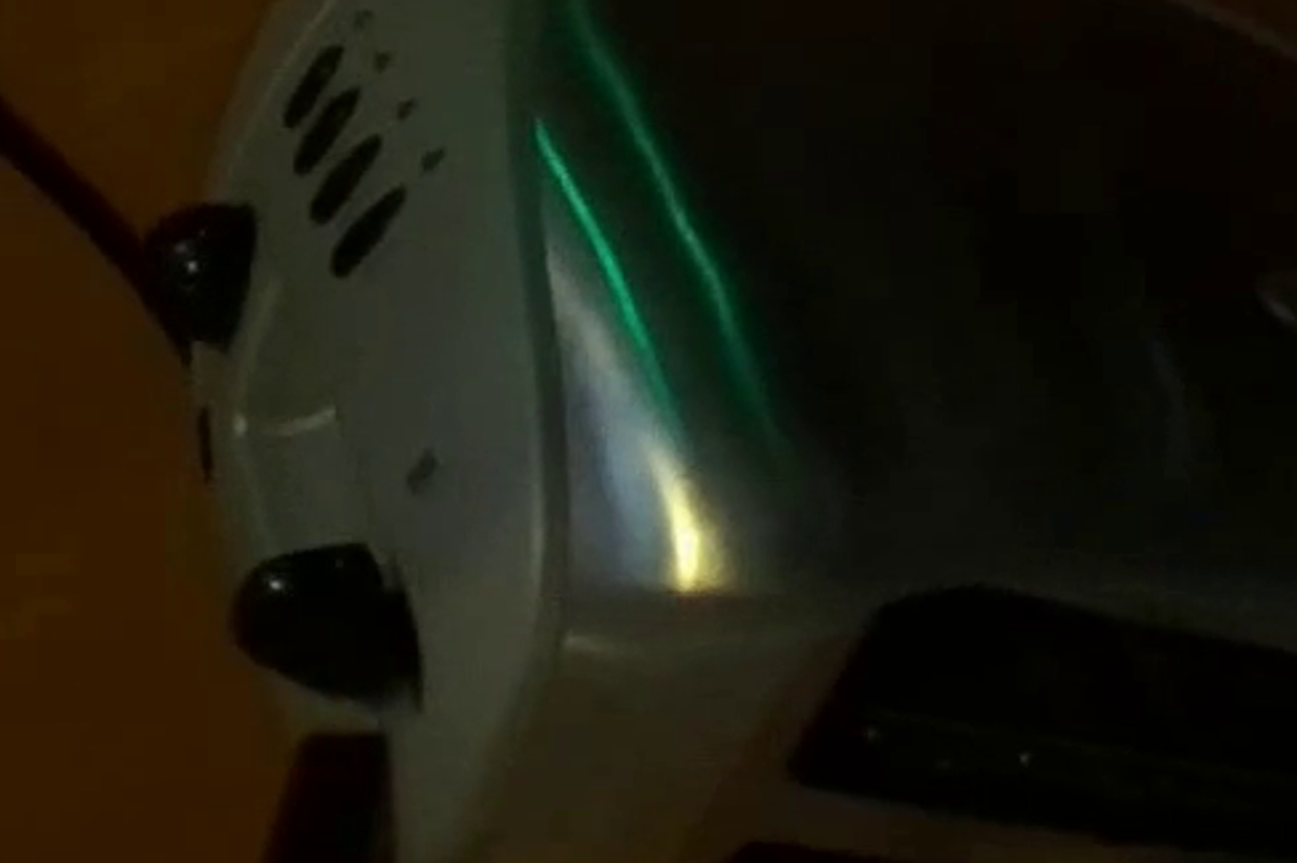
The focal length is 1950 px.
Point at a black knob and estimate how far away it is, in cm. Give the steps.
Location: (203, 270)
Endpoints: (201, 203), (201, 347)
Size in the image = 347 − 203 = 144 px
Actual size ≈ 2.4 cm
Distance from the camera = focal length × actual size / size in the image = 1950 × 2.4 / 144 = 32.5 cm
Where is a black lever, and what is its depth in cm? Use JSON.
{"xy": [320, 619], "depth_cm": 26.3}
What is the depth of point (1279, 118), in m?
0.34
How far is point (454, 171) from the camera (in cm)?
27.4
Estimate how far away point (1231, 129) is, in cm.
32.9
